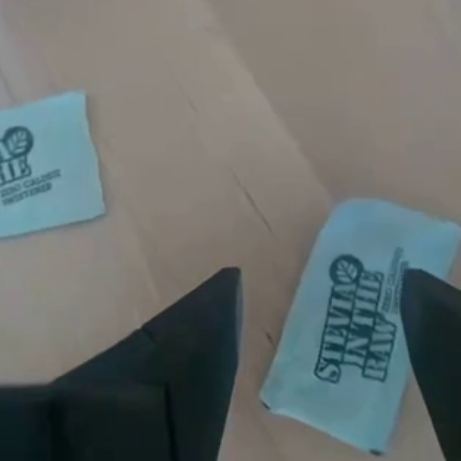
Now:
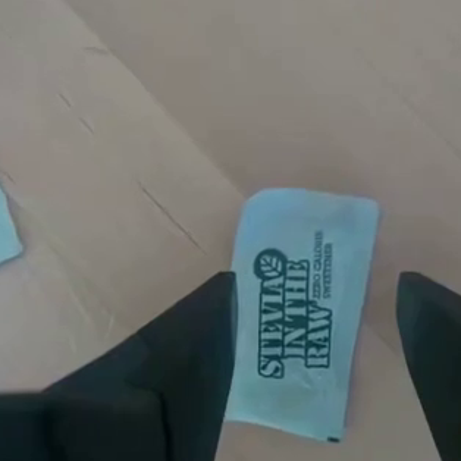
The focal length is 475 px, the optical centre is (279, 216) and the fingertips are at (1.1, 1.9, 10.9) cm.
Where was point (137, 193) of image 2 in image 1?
[227, 181]
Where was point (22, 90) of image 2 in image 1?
[132, 59]
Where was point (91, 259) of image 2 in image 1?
[168, 234]
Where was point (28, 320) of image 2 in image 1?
[97, 282]
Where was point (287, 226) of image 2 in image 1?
[368, 237]
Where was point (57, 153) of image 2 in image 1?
[155, 125]
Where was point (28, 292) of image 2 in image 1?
[101, 255]
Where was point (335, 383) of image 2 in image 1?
[387, 397]
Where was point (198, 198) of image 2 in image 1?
[286, 195]
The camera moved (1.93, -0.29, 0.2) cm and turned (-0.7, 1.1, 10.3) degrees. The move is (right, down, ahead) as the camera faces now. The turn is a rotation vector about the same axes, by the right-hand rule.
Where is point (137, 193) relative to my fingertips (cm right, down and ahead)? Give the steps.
Match in image 1: (227, 181)
Lens distortion: small
Corrected for the turn = (227, 181) rotated by (0.7, -1.1, -10.3) degrees = (212, 186)
Shift in x = 212 − 137 = 75 px
Pixels from centre = 212 − 279 = -67 px
Depth = (focal length × move right − pixels from centre × move ahead) / shift = (475 × 1.93 − (-67) × 0.2) / 75 = (916.75 − (-13.4)) / 75 = 930.15 / 75 = 12.4 cm
Right of the camera = (x − centre x) × depth / focal length = (137 − 279) × 12.4 / 475 = -3.7 cm
Down from the camera = (y − centre y) × depth / focal length = (193 − 216) × 12.4 / 475 = -0.6 cm
Offset = (right, down, depth) − fingertips = (-3.7, -0.6, 12.4) − (1.1, 1.9, 10.9) = (-4.8, -2.5, 1.5) cm
Between the fingers? no
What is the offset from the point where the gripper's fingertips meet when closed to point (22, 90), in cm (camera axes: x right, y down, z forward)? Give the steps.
Match in image 1: (132, 59)
Lens distortion: small
Corrected for the turn = (132, 59) rotated by (0.7, -1.1, -10.3) degrees = (95, 81)
Shift in x = 95 − 22 = 73 px
Pixels from centre = 95 − 279 = -184 px
Depth = (focal length × move right − pixels from centre × move ahead) / shift = (475 × 1.93 − (-184) × 0.2) / 73 = (916.75 − (-36.8)) / 73 = 953.55 / 73 = 13.1 cm
Right of the camera = (x − centre x) × depth / focal length = (22 − 279) × 13.1 / 475 = -7.1 cm
Down from the camera = (y − centre y) × depth / focal length = (90 − 216) × 13.1 / 475 = -3.5 cm
Offset = (right, down, depth) − fingertips = (-7.1, -3.5, 13.1) − (1.1, 1.9, 10.9) = (-8.2, -5.4, 2.2) cm
Between the fingers? no
